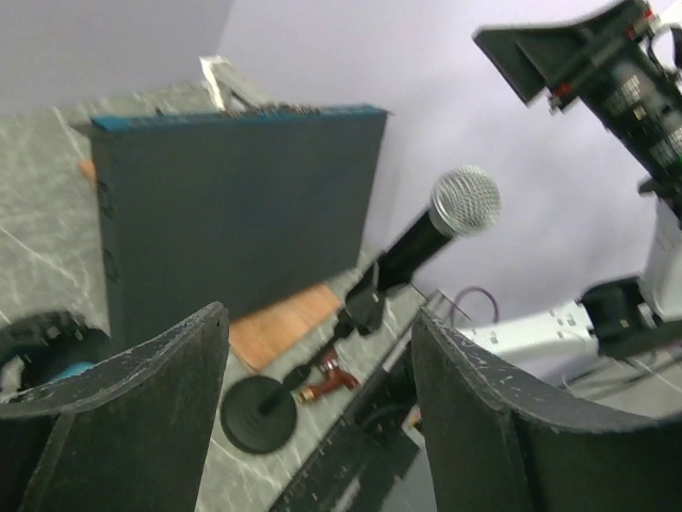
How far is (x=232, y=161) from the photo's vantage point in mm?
546

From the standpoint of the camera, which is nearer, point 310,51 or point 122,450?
point 122,450

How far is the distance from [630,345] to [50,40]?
928 millimetres

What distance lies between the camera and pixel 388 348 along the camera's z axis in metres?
0.83

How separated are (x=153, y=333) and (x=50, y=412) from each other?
1.782 feet

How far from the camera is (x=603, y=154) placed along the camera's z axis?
0.72 meters

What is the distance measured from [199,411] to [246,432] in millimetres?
522

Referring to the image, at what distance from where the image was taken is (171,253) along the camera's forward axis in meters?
0.53

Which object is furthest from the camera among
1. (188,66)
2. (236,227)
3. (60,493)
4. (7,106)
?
(188,66)

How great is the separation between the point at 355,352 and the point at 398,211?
0.32m

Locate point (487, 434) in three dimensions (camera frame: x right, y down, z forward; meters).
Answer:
(0.024, 0.029, 0.074)

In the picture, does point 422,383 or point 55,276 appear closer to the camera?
point 422,383

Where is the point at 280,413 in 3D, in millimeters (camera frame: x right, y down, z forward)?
(-83, 218, 635)

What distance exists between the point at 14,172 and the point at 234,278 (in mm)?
374

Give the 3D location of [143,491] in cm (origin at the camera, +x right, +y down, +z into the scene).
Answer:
(-3.7, 4.4, 8.4)

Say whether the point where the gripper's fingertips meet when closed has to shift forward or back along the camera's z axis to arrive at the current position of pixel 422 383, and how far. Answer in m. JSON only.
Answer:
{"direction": "back", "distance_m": 0.021}

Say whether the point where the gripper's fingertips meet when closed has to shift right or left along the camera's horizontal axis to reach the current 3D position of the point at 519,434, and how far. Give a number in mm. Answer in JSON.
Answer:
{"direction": "right", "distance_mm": 31}

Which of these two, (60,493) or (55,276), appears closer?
(60,493)

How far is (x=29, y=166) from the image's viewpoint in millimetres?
690

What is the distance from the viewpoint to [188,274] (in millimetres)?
566

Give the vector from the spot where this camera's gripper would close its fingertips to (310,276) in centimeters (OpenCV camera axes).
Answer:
(-4.4, 1.6, 61.9)

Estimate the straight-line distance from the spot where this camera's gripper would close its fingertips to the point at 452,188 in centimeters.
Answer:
21.8

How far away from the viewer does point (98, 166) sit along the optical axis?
1.477 ft

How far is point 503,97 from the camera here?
2.495ft

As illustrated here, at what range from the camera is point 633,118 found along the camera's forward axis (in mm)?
383

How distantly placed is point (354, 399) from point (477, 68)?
576 mm

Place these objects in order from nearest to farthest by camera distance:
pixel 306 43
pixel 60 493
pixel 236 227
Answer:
pixel 60 493
pixel 236 227
pixel 306 43
